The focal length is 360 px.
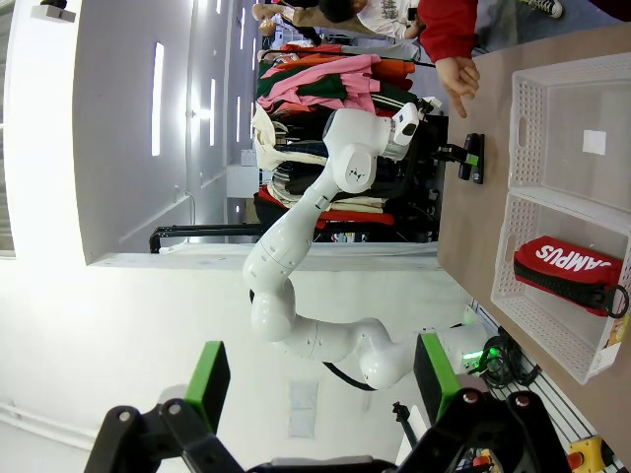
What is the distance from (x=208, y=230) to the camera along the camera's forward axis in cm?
208.9

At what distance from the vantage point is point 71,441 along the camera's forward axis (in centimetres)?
215.9

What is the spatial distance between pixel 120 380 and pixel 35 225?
1183 millimetres

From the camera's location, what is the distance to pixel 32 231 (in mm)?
1769

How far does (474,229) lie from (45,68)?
235.9cm

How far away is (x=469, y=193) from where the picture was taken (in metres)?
0.848

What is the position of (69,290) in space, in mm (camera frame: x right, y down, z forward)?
(-1579, 314, 1892)

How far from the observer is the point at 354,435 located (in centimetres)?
223.0

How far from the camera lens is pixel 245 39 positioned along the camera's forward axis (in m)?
6.030

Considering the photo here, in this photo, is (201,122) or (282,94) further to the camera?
(201,122)

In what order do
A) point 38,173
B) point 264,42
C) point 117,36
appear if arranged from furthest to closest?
point 264,42, point 117,36, point 38,173

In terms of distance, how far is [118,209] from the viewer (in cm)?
234.7

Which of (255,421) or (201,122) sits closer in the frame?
(255,421)

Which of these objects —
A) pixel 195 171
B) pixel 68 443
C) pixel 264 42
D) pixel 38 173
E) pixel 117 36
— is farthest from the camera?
pixel 264 42

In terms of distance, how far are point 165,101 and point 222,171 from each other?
8.001 ft

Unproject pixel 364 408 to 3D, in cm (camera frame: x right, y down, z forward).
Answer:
(31.7, 111.1, 218.6)

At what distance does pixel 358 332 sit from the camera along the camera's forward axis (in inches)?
37.44

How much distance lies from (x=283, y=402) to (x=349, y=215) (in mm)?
1233

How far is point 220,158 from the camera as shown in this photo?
546.3cm

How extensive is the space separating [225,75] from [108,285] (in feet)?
15.058

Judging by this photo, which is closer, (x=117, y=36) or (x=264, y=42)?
(x=117, y=36)

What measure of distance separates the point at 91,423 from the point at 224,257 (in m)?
1.802

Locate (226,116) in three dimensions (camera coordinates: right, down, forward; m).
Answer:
(-1.491, -2.054, 5.546)
